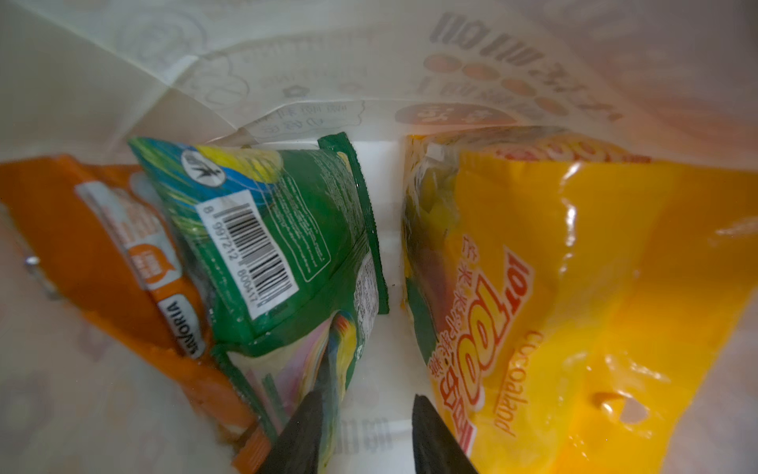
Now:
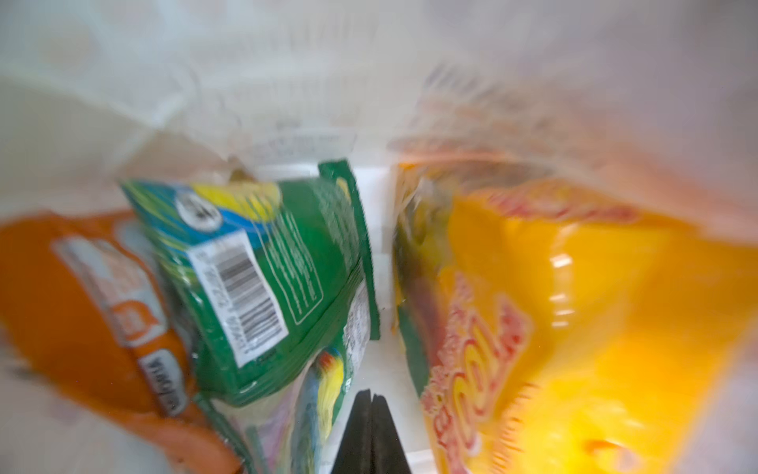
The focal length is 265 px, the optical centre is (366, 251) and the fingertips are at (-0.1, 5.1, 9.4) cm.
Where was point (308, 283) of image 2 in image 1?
[315, 244]
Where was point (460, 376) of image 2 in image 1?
[466, 337]
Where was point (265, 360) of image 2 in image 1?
[277, 314]
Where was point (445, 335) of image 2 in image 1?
[452, 300]
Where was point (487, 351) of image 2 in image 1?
[493, 308]
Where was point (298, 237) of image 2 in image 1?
[301, 200]
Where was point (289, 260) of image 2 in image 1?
[294, 221]
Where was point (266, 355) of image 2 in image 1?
[278, 308]
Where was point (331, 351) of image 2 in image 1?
[345, 315]
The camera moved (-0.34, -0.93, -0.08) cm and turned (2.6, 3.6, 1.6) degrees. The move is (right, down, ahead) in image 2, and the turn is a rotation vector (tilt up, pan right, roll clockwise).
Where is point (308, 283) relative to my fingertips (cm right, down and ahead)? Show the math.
Same point in image 1: (315, 244)
Lens distortion: small, but non-square pixels can throw off triangulation
Depth by eye ≈ 10.0 cm
Right of the camera = (x - centre x) * depth / focal length = (308 - 366) * 10.0 / 265 = -2.2 cm
Down from the camera = (y - centre y) * depth / focal length = (283 - 251) * 10.0 / 265 = 1.2 cm
From the fingertips = (right, down, depth) - fingertips = (-2.2, 1.2, 10.0) - (-0.1, 5.1, 9.4) = (-2.1, -3.9, 0.6) cm
Would closing now pinch that exact spot? no
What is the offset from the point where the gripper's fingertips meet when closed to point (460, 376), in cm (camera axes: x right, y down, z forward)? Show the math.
Same point in image 1: (466, 337)
Lens distortion: small, but non-square pixels can throw off triangulation
Depth by eye ≈ 10.1 cm
Right of the camera ≈ 3.6 cm
Down from the camera ≈ 4.4 cm
From the fingertips = (right, down, depth) - fingertips = (3.6, 4.4, 10.1) - (-0.1, 5.1, 9.4) = (3.7, -0.7, 0.7) cm
Would closing now pinch that exact spot? maybe
